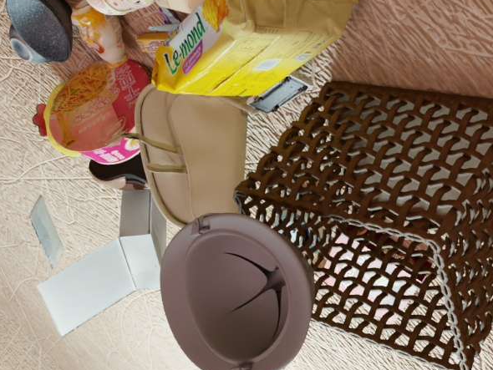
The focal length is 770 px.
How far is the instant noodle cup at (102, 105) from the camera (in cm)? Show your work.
Opposite edges: (43, 113), (134, 113)
Real size ≈ 14.6 cm
Size in pixels = 134 - 43 = 91 px
Distance = focal length × real size / size in pixels = 770 × 14.6 / 91 = 123.5 cm
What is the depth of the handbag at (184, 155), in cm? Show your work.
Opposite edges: (183, 94), (183, 226)
Real size ≈ 19.0 cm
Size in pixels = 226 - 94 = 132 px
Distance = focal length × real size / size in pixels = 770 × 19.0 / 132 = 110.8 cm
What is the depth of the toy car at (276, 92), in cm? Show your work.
Opposite edges: (255, 110), (309, 76)
Real size ≈ 8.4 cm
Size in pixels = √((309 - 255)² + (110 - 76)²) = 64 px
Distance = focal length × real size / size in pixels = 770 × 8.4 / 64 = 101.1 cm
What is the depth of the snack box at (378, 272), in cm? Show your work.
Opposite edges: (315, 282), (438, 282)
Real size ≈ 18.8 cm
Size in pixels = 438 - 315 = 123 px
Distance = focal length × real size / size in pixels = 770 × 18.8 / 123 = 117.7 cm
